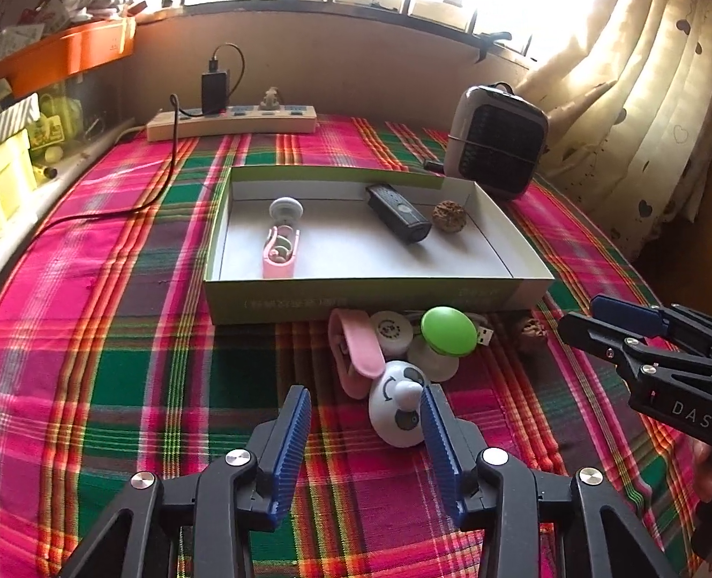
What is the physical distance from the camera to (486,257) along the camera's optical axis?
0.279 m

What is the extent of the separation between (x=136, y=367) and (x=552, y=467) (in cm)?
24.9

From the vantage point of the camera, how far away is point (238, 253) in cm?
22.7

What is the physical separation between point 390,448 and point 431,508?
0.038m

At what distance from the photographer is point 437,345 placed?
0.536ft

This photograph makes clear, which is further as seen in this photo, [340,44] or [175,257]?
[340,44]

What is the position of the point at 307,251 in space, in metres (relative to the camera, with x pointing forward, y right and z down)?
(0.242, -0.036, -0.028)

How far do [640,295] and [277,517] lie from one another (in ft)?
1.517

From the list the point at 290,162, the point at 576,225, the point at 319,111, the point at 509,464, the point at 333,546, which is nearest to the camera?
the point at 509,464

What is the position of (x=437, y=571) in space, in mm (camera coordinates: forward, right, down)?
(105, 37, 127)

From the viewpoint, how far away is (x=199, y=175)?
31.1 centimetres

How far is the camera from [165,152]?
352 millimetres

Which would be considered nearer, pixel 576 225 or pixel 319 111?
pixel 576 225

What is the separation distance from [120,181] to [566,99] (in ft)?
2.477

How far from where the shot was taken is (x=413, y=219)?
0.258 metres

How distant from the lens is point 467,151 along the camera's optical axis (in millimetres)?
344

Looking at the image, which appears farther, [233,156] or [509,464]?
[233,156]

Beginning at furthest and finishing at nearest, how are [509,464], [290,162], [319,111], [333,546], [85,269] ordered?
1. [319,111]
2. [290,162]
3. [85,269]
4. [333,546]
5. [509,464]

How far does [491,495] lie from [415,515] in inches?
3.38

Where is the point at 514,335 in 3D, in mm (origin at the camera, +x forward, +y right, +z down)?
(219, 115, 32)

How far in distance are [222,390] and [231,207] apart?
0.564ft

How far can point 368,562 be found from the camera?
0.107 meters

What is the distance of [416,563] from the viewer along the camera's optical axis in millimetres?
108
